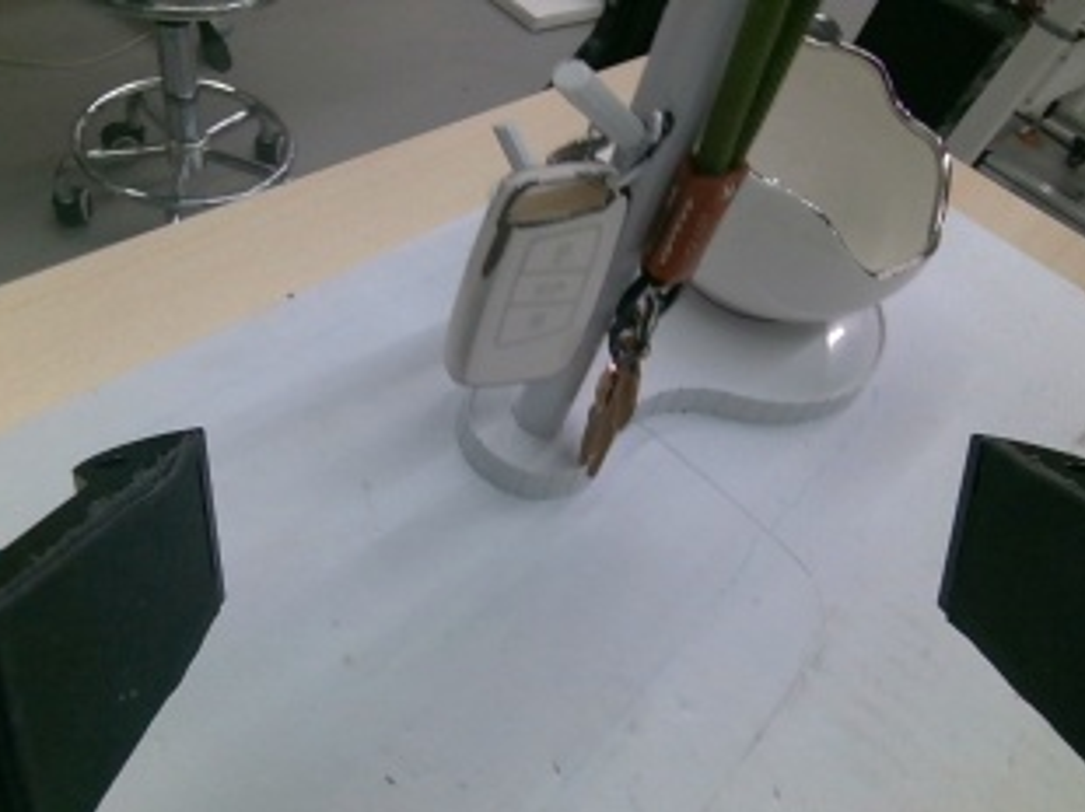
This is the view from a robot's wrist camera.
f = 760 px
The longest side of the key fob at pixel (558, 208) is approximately 6.5 centimeters.
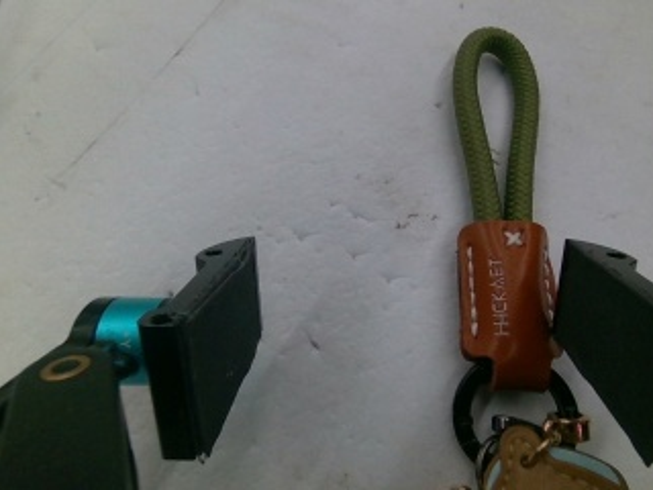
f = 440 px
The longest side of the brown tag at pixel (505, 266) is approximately 3.9 centimeters.
